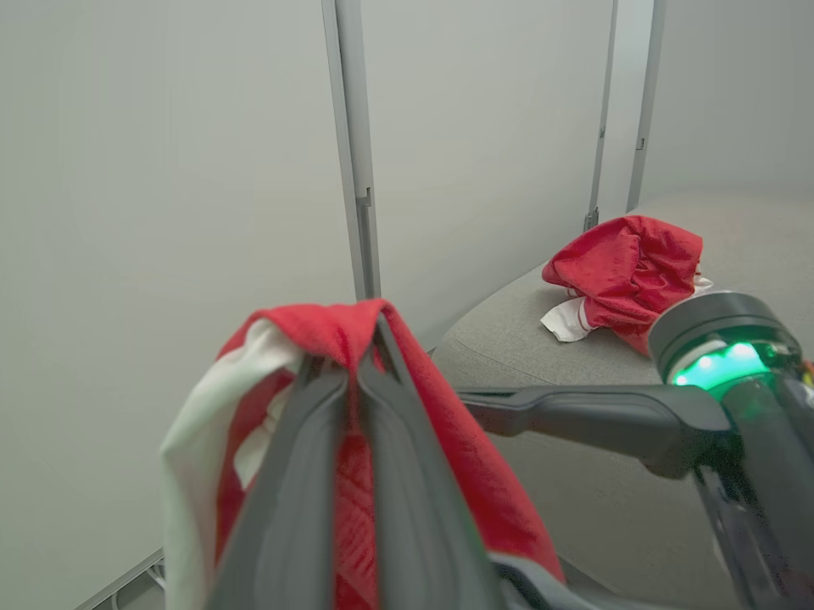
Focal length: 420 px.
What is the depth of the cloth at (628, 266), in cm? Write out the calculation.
Actual size ≈ 13.6 cm
Endpoints: (617, 334), (637, 216)
Apparent size = √((637 - 617)² + (334 - 216)²) = 120 px
Distance = focal length × actual size / apparent size = 420 × 13.6 / 120 = 47.6 cm
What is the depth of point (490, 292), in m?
1.14
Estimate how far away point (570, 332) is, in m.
0.50
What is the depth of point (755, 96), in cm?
105.4
